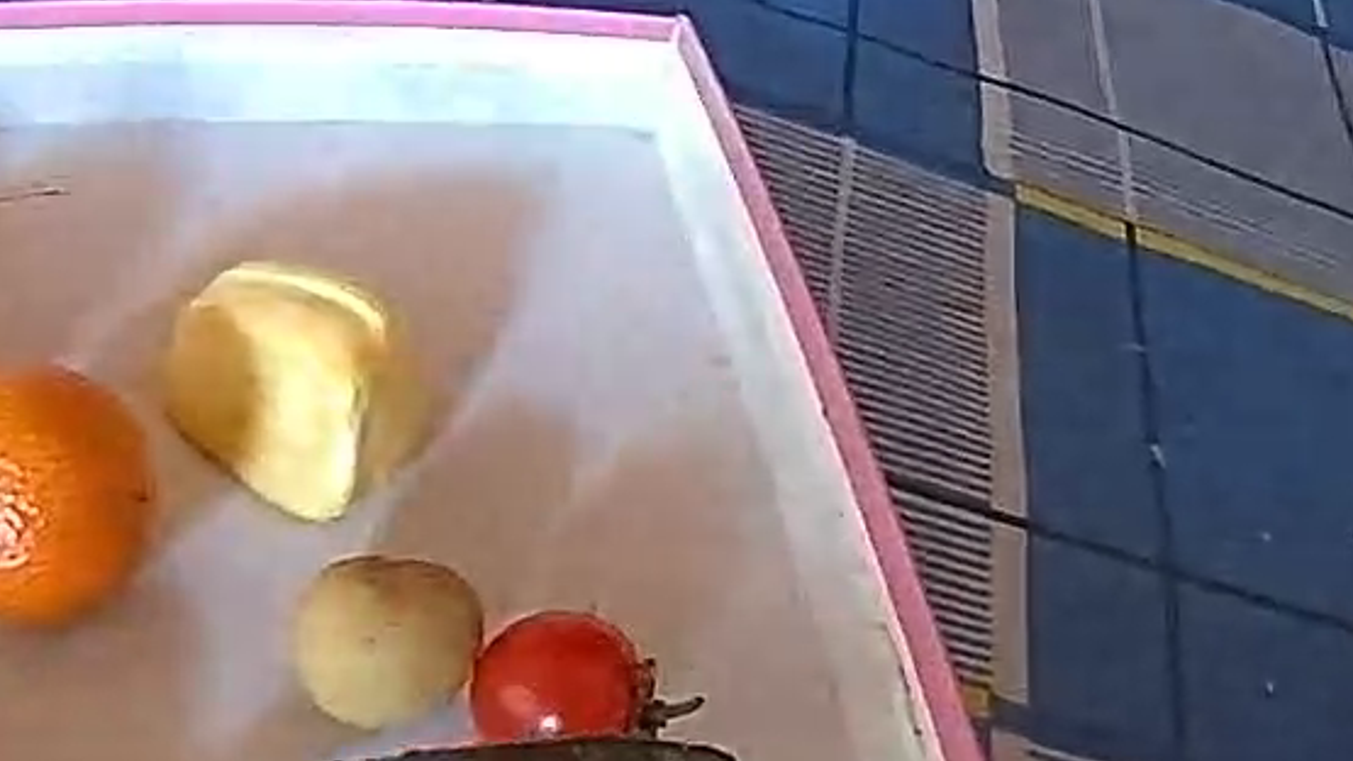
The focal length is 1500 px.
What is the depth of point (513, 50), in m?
0.31
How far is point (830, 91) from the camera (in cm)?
37.0
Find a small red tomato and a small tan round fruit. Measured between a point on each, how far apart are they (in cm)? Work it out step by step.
Small red tomato: pixel (552, 684), depth ≈ 21.2 cm
Small tan round fruit: pixel (388, 628), depth ≈ 21.4 cm
Offset across the image ≈ 2.5 cm
Depth offset = 21.4 - 21.2 = 0.2 cm
Distance = sqrt(offset across the image^2 + depth offset^2) = sqrt(2.5^2 + 0.2^2) = 2.5 cm
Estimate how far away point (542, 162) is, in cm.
32.0
